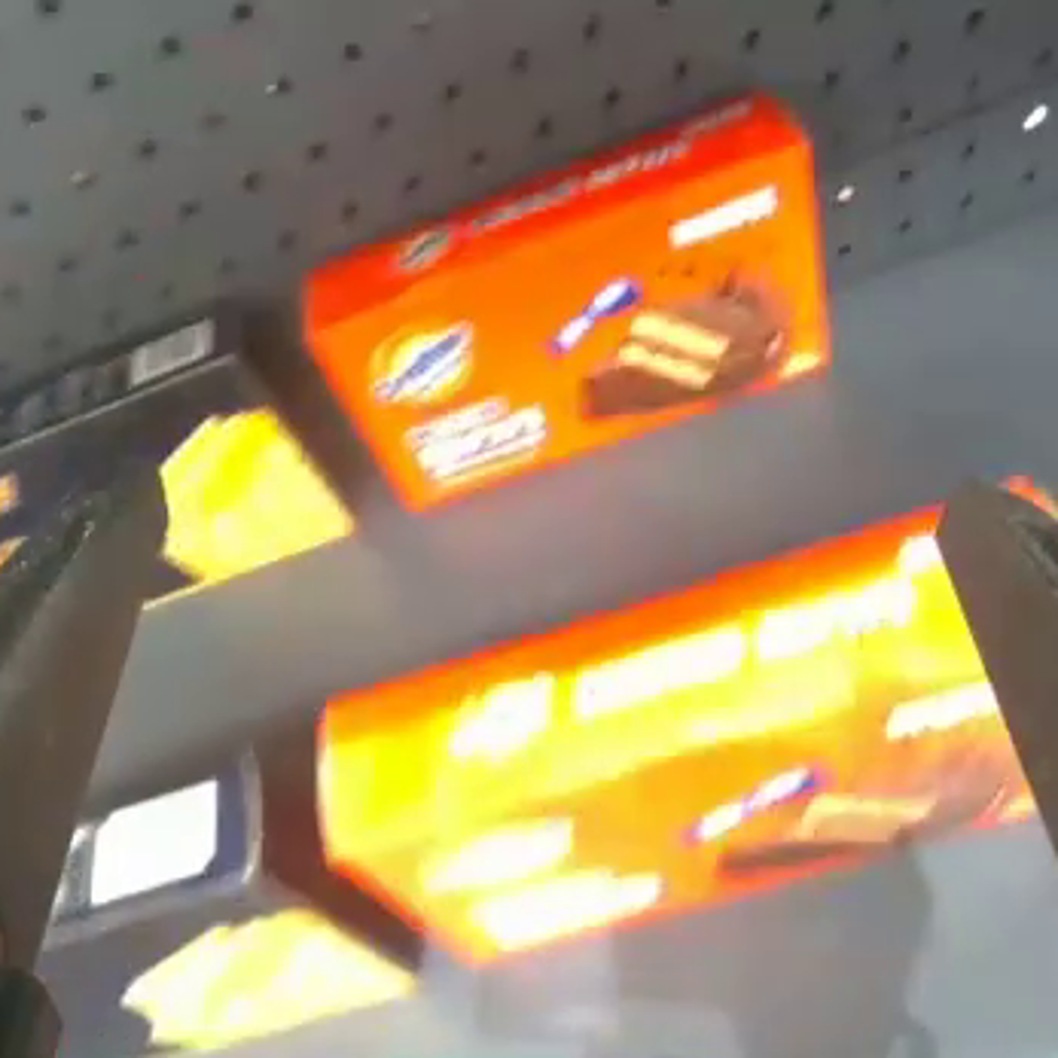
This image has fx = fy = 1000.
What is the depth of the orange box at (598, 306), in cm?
35.1
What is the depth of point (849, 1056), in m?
0.260
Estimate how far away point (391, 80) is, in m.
0.328
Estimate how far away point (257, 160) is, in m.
0.340
